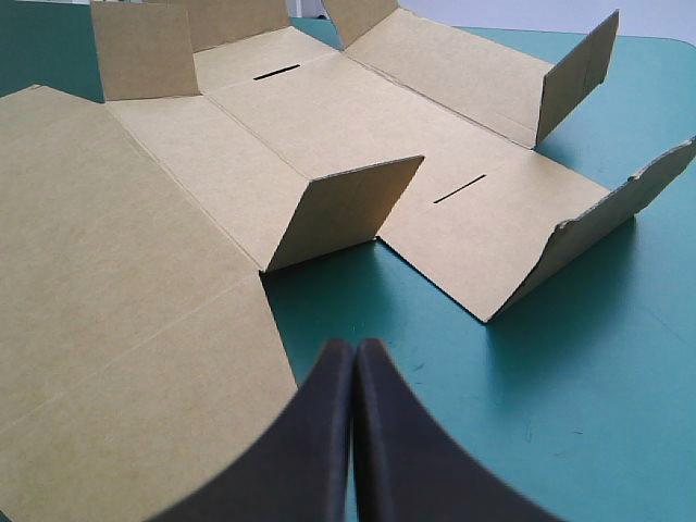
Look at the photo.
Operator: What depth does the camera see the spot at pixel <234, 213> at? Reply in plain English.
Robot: The photo places the spot at pixel <234, 213> at a depth of 40.6 cm.
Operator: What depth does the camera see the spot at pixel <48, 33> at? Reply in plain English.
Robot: The photo places the spot at pixel <48, 33> at a depth of 66.0 cm.
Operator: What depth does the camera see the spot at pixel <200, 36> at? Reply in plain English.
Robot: The photo places the spot at pixel <200, 36> at a depth of 61.7 cm.
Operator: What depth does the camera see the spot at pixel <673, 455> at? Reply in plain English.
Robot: The photo places the spot at pixel <673, 455> at a depth of 27.5 cm.
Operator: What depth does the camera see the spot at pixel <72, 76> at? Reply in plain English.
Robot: The photo places the spot at pixel <72, 76> at a depth of 57.6 cm.
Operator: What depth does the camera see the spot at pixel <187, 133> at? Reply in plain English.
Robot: The photo places the spot at pixel <187, 133> at a depth of 48.7 cm.
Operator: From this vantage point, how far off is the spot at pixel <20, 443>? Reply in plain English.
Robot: From the viewpoint of this photo, the spot at pixel <20, 443> is 27.1 cm away.
